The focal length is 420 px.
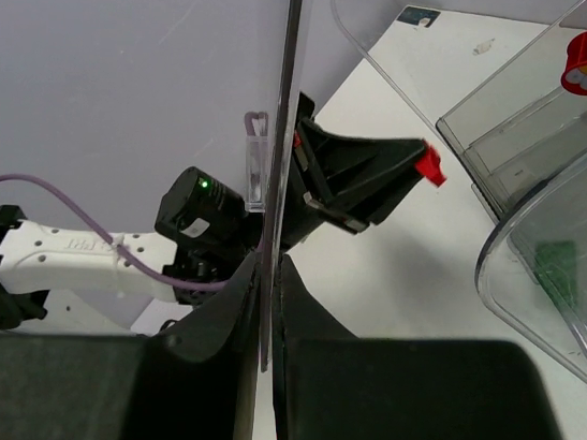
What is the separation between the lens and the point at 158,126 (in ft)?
2.689

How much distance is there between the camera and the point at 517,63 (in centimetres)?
33.9

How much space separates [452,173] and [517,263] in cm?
16.3

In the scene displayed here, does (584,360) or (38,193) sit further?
(38,193)

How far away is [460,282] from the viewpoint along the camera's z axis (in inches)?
18.46

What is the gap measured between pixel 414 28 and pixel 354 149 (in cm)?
54.6

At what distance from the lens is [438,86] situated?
0.651 meters

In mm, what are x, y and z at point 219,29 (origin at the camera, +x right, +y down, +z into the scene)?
(-138, -354, 772)

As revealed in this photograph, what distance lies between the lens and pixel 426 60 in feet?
2.301

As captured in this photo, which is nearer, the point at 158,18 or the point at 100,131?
the point at 158,18

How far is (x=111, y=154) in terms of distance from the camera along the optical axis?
815 millimetres

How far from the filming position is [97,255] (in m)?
0.393

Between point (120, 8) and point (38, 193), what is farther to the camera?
point (38, 193)

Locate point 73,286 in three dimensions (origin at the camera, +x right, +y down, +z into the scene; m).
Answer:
(-0.216, 0.065, 0.409)

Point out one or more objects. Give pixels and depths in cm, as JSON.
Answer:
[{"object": "green brick", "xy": [557, 268], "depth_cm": 39.4}]

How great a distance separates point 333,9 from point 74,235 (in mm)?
667

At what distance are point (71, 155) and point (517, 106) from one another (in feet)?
2.468

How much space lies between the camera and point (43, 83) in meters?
0.717
